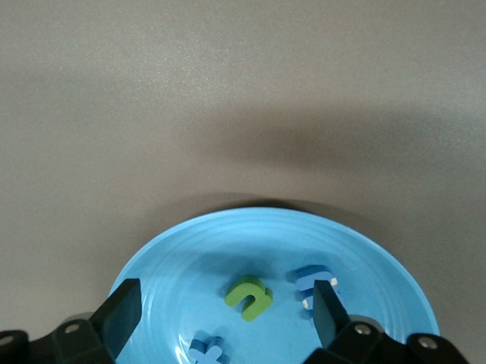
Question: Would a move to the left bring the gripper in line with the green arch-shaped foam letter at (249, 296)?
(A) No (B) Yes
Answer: A

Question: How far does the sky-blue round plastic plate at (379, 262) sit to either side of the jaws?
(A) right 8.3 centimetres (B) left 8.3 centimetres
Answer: A

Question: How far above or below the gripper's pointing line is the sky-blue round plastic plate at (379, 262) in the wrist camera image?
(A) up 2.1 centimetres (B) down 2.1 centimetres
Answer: A

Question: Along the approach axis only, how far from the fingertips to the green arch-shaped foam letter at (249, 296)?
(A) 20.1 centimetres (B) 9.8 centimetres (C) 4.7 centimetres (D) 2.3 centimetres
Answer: D

